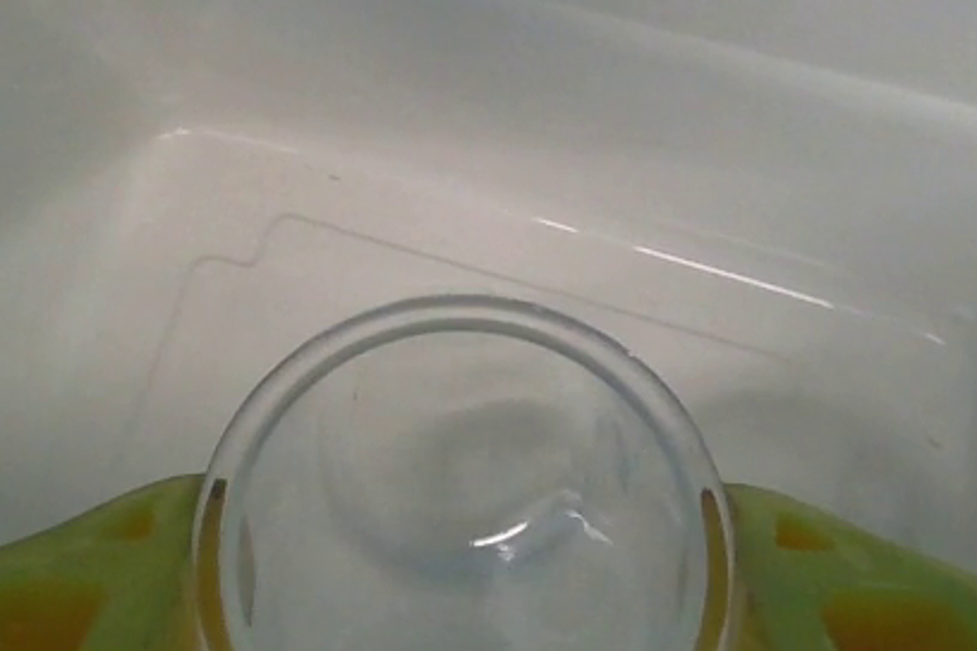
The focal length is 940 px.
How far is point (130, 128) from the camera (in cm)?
31.0
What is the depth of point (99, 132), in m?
0.29
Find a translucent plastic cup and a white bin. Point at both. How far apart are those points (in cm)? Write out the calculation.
Translucent plastic cup: pixel (463, 530), depth: about 10.4 cm
White bin: pixel (149, 25), depth: about 25.9 cm
Offset in the image plane: about 12.1 cm
Depth offset = 25.9 - 10.4 = 15.5 cm
Straight-line distance = sqrt(offset in the image plane^2 + depth offset^2) = sqrt(12.1^2 + 15.5^2) = 19.7 cm
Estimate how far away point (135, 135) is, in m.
0.31
